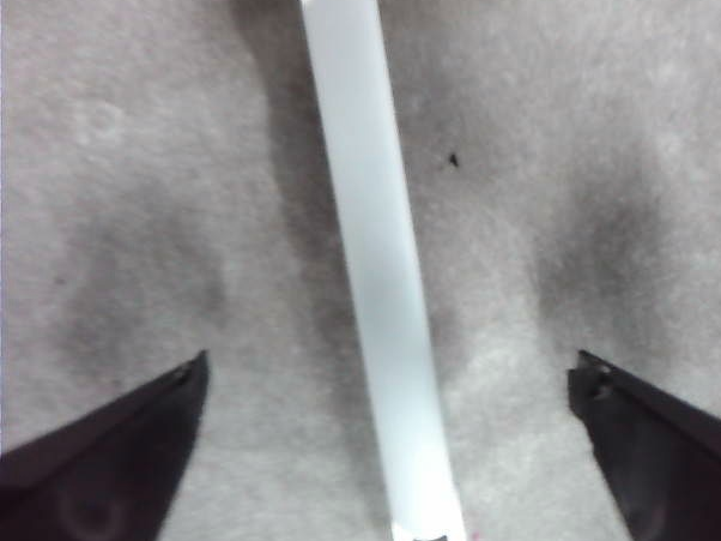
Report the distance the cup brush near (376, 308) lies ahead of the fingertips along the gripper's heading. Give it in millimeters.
22 mm
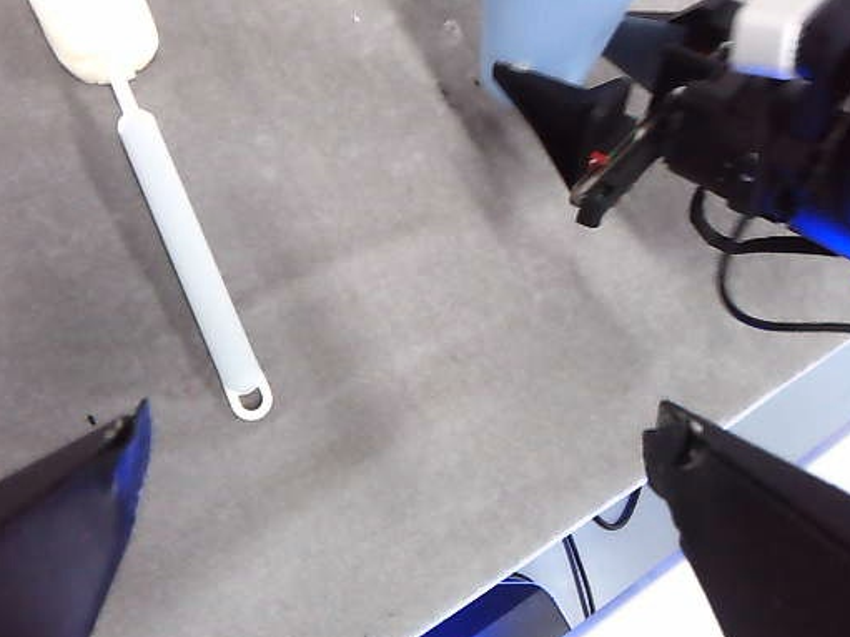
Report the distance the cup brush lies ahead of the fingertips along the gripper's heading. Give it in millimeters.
230 mm
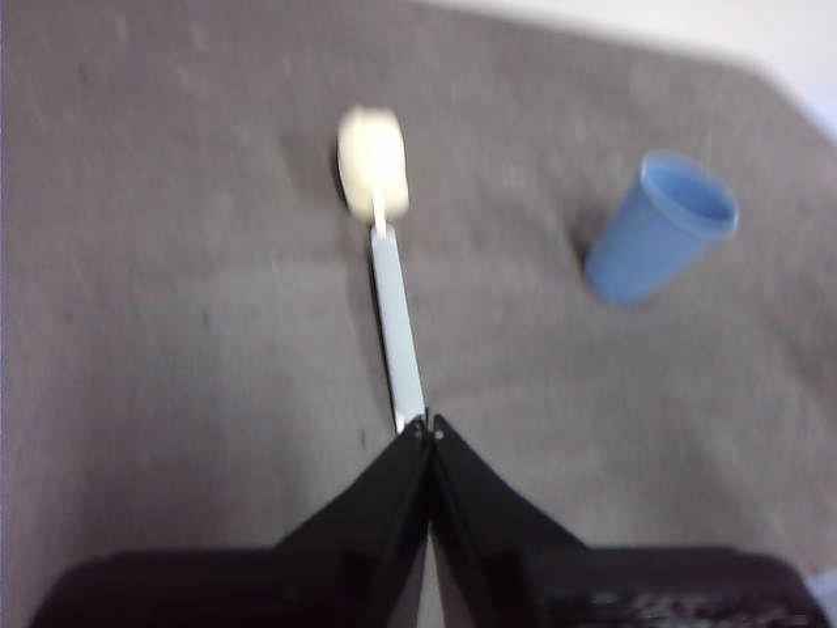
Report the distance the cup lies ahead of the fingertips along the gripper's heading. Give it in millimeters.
323 mm
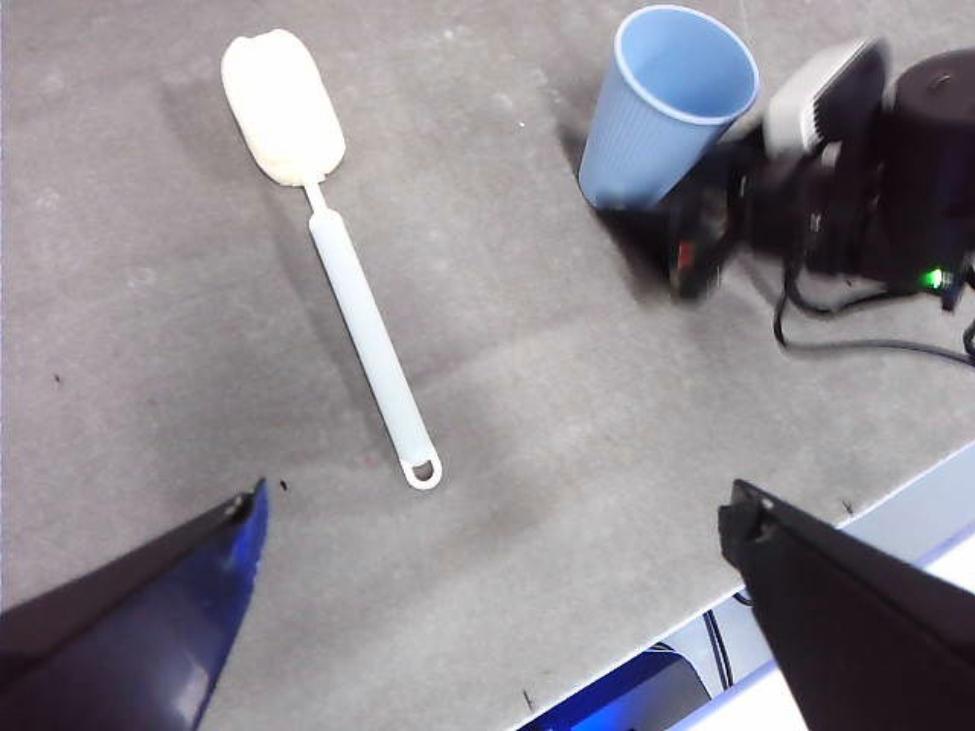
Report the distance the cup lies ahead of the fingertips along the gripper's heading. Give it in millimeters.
274 mm
